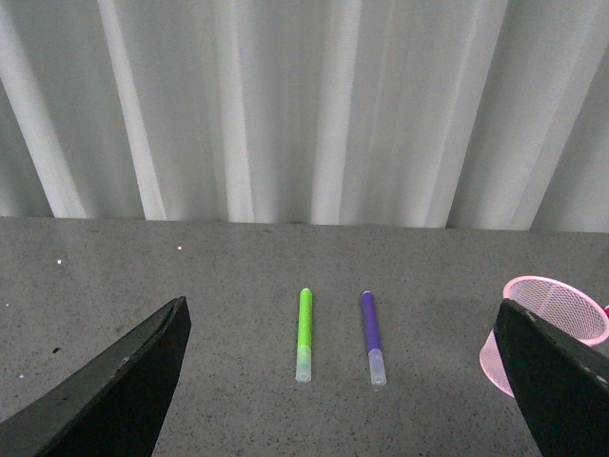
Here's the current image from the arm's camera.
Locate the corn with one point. This photo doesn't show any corn.
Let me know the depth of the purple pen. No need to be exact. 44 cm from the camera.
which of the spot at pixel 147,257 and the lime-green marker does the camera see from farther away The farther one is the spot at pixel 147,257.
